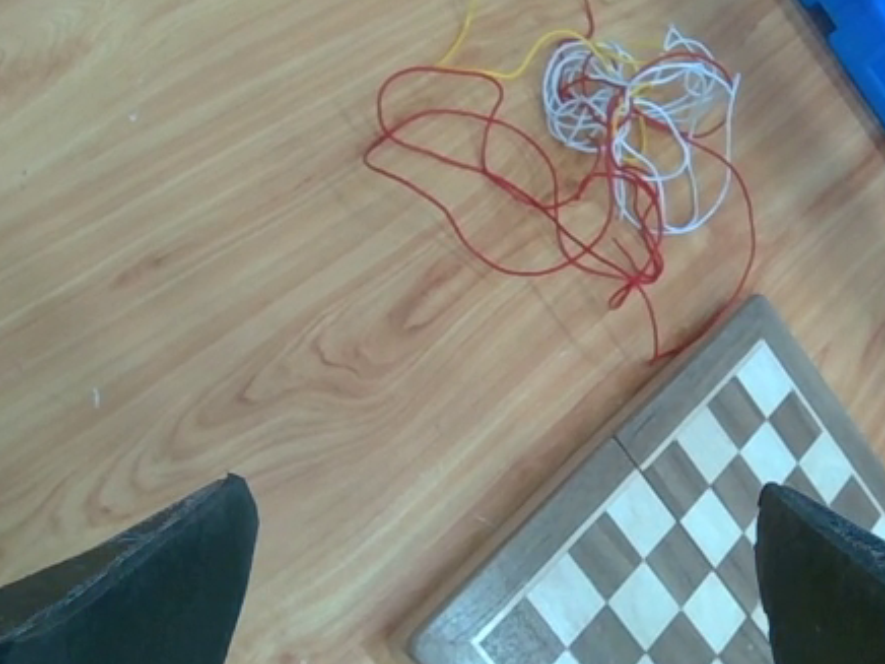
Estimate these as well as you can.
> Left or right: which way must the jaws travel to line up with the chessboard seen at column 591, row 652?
Right for the chessboard.
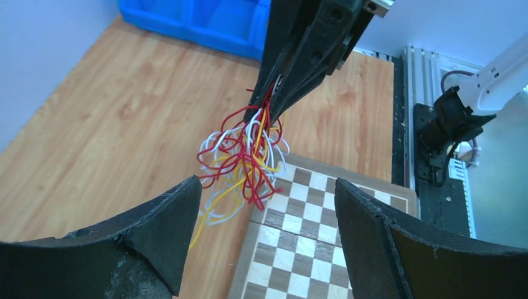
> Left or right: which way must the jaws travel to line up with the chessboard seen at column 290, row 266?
Right for the chessboard.
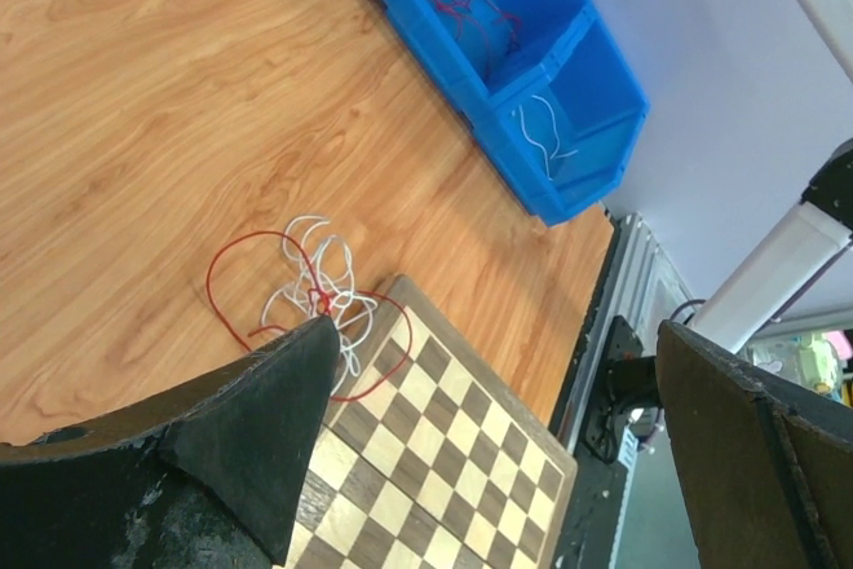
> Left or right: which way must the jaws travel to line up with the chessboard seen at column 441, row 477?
Left for the chessboard.
